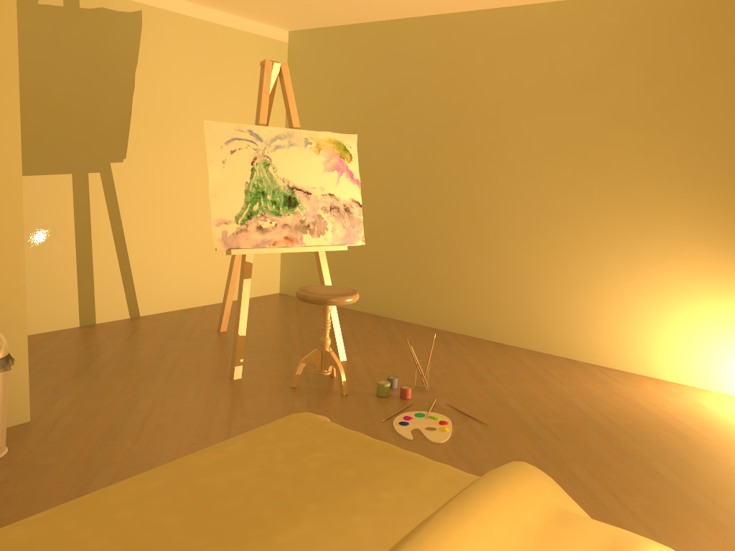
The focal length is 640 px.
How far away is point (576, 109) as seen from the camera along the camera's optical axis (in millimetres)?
4243

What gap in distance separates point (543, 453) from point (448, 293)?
2204mm

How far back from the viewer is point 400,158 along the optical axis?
16.8 feet

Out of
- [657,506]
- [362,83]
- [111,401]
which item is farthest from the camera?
[362,83]

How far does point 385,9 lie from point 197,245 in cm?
237

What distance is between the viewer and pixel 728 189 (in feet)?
12.3

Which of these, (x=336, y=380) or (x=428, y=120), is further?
(x=428, y=120)

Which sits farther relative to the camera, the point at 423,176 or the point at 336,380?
the point at 423,176

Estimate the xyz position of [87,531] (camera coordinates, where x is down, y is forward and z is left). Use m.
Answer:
(0.55, 1.37, 0.60)

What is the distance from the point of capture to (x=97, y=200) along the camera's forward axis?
14.8 feet

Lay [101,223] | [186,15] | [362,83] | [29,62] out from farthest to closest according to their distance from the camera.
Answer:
[362,83], [186,15], [101,223], [29,62]

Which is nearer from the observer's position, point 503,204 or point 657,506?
point 657,506

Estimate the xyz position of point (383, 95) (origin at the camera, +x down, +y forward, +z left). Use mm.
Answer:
(-1464, 5162, -131)

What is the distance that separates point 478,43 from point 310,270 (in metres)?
2.44

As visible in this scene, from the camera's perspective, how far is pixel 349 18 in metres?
5.09

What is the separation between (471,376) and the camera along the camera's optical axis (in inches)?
155

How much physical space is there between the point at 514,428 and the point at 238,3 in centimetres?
368

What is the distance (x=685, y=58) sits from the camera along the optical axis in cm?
382

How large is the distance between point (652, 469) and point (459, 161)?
8.88ft

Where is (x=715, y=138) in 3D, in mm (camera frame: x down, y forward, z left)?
(-815, 3772, -2061)

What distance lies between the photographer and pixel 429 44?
16.0 feet

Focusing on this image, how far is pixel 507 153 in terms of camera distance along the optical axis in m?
4.57

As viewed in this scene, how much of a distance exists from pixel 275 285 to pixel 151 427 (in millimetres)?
3195
